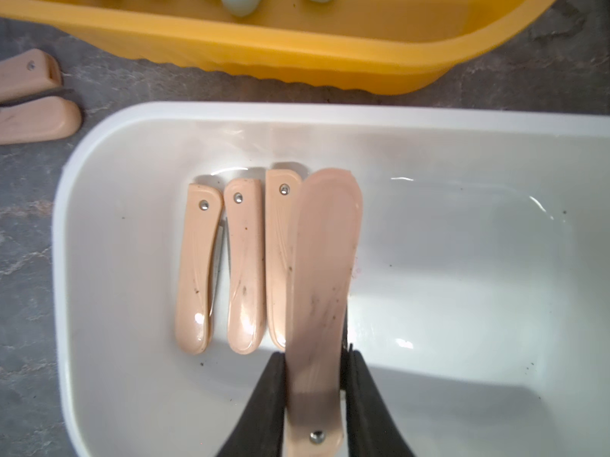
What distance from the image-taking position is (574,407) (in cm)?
14.4

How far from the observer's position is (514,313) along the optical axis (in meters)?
0.142

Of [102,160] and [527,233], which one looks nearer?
[102,160]

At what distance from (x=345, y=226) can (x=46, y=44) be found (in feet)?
0.746

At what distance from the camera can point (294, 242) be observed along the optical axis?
7.6cm

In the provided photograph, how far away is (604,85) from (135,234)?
0.812 ft

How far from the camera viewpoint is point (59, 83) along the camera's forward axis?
0.539ft

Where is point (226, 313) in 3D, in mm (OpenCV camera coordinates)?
(-51, 51, 169)

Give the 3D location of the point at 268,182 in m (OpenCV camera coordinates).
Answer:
(-0.020, -0.024, 0.144)

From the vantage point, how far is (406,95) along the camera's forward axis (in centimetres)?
13.7

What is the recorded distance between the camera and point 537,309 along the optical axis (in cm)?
14.0

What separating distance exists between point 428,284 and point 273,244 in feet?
0.298

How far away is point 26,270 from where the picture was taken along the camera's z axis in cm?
18.8

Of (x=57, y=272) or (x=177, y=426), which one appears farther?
(x=177, y=426)

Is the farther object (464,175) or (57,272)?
(464,175)

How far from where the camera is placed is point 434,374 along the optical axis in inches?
6.01

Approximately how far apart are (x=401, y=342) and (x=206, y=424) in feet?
0.417
